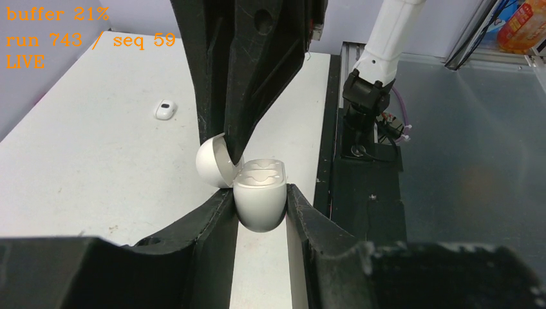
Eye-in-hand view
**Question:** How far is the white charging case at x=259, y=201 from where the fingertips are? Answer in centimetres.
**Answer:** Straight-line range from the fingertips to the white charging case at x=259, y=201: 3.3 centimetres.

